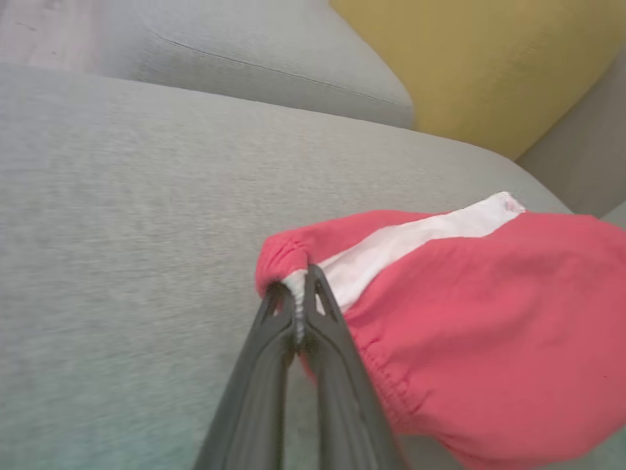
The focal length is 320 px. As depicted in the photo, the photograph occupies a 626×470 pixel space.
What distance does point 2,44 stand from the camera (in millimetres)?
760

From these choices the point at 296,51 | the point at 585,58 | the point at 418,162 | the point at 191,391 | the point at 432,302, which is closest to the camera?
the point at 191,391

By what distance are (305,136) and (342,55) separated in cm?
39.8

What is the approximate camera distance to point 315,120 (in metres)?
0.323

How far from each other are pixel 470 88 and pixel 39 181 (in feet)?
2.381

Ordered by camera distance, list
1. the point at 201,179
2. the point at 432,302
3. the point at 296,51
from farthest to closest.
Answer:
the point at 296,51 > the point at 201,179 > the point at 432,302

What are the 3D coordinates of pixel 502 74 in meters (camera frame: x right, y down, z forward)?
(0.354, -0.300, 0.614)

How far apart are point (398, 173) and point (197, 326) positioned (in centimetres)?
23.4

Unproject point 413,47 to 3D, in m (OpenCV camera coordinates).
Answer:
(0.229, -0.428, 0.747)

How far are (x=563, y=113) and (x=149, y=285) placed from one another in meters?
0.941

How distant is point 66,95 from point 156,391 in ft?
0.645

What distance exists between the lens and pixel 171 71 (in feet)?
1.369

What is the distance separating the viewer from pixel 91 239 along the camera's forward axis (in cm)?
13.2

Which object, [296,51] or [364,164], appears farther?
[296,51]

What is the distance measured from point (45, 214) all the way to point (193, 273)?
2.70 inches

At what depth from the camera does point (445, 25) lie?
68.6 centimetres

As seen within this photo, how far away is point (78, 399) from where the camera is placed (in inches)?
3.75

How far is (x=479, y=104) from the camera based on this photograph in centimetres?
65.4

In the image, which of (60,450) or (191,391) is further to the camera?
(191,391)

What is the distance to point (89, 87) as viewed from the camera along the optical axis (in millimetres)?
210

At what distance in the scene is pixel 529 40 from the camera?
1.888 feet

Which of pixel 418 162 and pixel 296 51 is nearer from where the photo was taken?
pixel 418 162

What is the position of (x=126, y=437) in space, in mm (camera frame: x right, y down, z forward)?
(-60, 65, 95)
